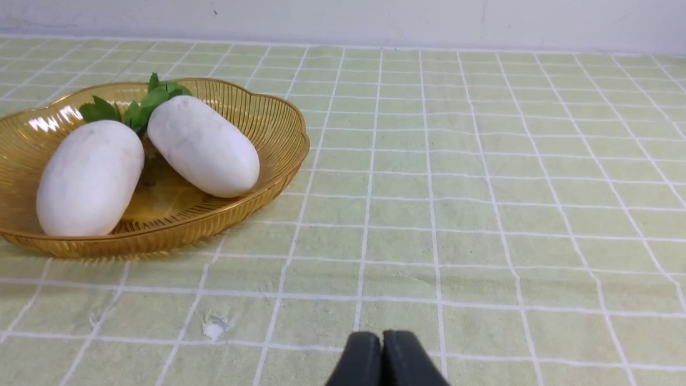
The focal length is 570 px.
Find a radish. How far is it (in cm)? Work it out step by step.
Pixel: (205, 148)
Edges: (181, 175), (226, 120)
Span in pixels = √((226 − 181)² + (175 − 120)²) = 71 px
Real span ≈ 5.2 cm
Distance = focal length × real span ÷ span in pixels = 570 × 5.2 ÷ 71 = 41.7 cm
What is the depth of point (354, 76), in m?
0.650
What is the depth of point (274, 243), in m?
0.384
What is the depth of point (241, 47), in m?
0.724
